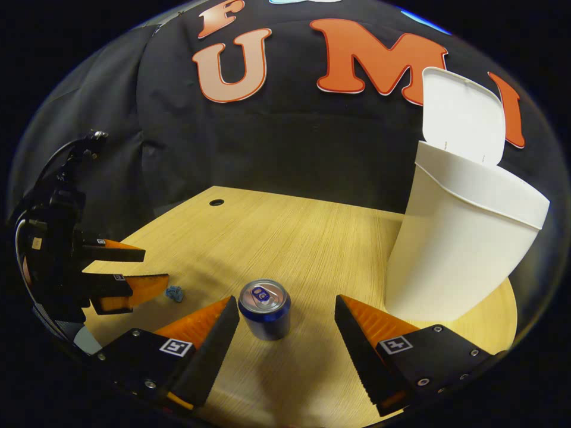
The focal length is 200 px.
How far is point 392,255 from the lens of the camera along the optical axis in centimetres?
34.0

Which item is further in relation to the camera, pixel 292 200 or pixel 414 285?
pixel 292 200

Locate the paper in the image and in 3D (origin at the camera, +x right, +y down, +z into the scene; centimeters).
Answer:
(175, 293), at (-19.2, 15.5, 26.9)

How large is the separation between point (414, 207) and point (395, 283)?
0.144 m

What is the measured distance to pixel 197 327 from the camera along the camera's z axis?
0.088 metres

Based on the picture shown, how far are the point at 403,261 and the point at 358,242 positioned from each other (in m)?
0.192

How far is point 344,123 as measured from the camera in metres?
0.478

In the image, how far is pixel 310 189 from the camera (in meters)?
0.681

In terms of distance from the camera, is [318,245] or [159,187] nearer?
[318,245]

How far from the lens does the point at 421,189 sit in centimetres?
23.3

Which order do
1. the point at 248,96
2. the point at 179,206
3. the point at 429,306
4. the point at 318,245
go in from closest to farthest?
the point at 429,306 < the point at 318,245 < the point at 248,96 < the point at 179,206

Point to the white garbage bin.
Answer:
(460, 249)

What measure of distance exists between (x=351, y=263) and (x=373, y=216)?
0.264 m

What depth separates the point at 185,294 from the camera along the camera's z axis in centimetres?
29.8

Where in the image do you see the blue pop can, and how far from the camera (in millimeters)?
(265,309), 175 millimeters

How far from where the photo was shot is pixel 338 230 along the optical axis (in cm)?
50.2

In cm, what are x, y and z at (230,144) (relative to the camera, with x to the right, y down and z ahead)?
(-20.7, -30.0, 67.0)

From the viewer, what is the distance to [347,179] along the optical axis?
59.9 cm

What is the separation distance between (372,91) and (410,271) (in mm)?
487

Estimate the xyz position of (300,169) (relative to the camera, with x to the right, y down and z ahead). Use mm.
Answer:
(50, -172, 642)
